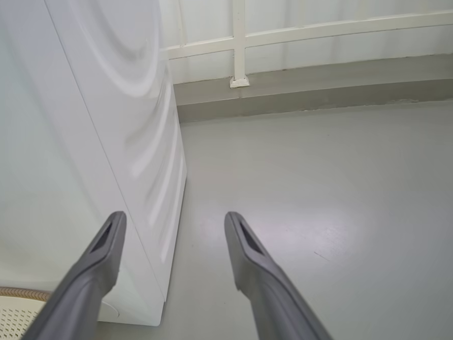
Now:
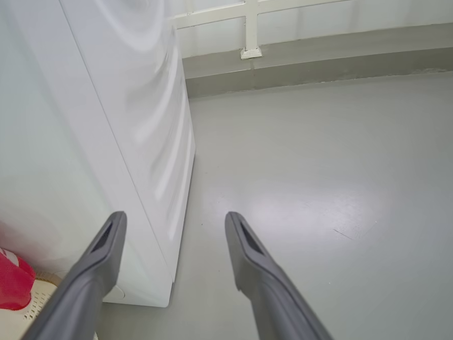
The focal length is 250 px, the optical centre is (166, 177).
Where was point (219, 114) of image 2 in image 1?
[209, 139]
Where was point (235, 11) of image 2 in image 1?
[224, 44]
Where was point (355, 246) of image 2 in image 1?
[333, 267]
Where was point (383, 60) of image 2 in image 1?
[360, 91]
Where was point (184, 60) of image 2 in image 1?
[176, 87]
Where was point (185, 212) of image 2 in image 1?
[176, 233]
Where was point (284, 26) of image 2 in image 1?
[270, 57]
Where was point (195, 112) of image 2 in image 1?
[186, 138]
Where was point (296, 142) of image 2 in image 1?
[280, 167]
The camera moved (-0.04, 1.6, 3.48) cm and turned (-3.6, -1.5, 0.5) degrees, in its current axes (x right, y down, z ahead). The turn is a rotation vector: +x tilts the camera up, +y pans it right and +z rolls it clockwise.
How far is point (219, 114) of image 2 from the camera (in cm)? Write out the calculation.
In image 1: (209, 139)
Lens distortion: small
Without the rotation = (209, 139) rotated by (3.6, 1.5, -0.5) degrees = (216, 122)
Parallax in y = 122 - 114 = 8 px, too small to triangulate
Depth ≈ 78.3 cm
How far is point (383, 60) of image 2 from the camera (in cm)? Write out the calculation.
In image 1: (360, 91)
Lens distortion: too large to triangulate
Depth ≈ 72.4 cm
